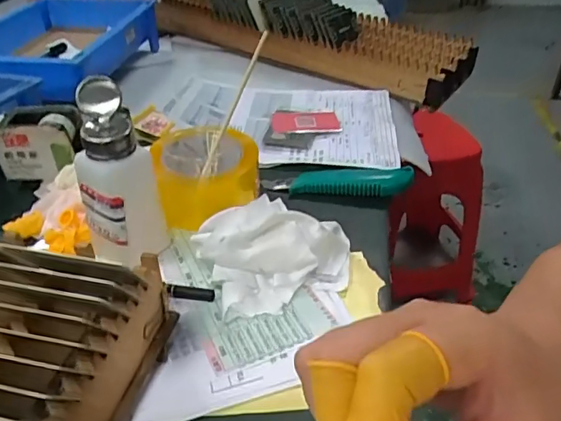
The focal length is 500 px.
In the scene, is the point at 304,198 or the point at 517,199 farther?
the point at 517,199

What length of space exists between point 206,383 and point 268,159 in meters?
0.298

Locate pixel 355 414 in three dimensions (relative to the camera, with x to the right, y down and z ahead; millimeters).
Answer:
(24, 64, 158)

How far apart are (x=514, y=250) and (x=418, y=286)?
0.543 m

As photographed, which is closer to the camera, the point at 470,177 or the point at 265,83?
the point at 265,83

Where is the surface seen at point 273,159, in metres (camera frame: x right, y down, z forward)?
(-0.008, -0.059, 0.584)

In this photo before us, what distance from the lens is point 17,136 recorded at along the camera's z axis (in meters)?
0.496

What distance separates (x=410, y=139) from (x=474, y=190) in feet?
1.807

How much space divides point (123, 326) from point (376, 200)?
0.978 feet

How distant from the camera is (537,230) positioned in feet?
5.683

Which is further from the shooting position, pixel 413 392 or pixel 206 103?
pixel 206 103

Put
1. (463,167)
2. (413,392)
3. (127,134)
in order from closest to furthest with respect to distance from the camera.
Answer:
(413,392) < (127,134) < (463,167)

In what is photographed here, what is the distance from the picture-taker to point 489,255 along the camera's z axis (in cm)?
151.6

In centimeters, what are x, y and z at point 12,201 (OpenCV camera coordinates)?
(-27.3, -0.9, 51.2)

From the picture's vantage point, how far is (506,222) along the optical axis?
1722mm

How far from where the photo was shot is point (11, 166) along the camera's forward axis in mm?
513

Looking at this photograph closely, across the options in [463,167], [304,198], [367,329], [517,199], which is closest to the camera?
[367,329]

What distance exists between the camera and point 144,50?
0.829 m

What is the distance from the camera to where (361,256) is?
1.494ft

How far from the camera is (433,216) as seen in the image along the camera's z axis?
4.867 ft

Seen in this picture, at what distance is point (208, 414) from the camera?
1.090ft

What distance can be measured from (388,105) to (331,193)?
9.37 inches

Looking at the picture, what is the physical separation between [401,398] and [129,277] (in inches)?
8.23
